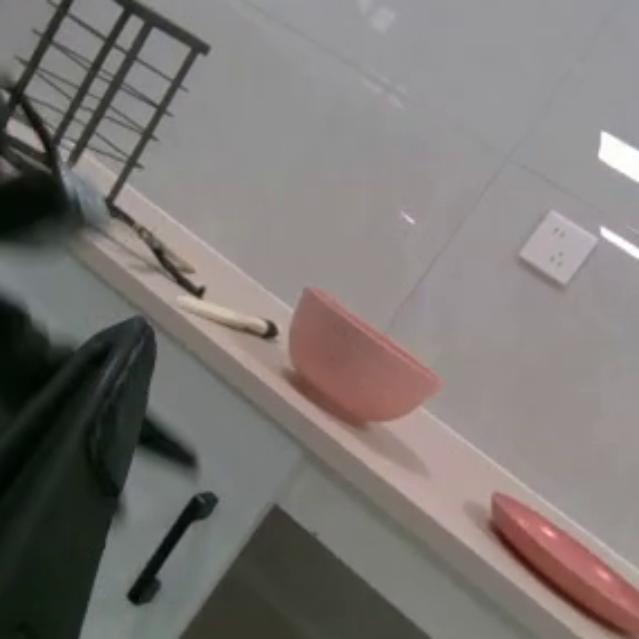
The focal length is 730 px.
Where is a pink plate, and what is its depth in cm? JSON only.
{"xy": [523, 536], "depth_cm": 55.7}
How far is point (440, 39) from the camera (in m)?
1.183
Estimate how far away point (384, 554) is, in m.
0.502
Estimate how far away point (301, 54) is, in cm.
125.6
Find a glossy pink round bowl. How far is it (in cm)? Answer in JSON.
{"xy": [364, 377], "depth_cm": 57.1}
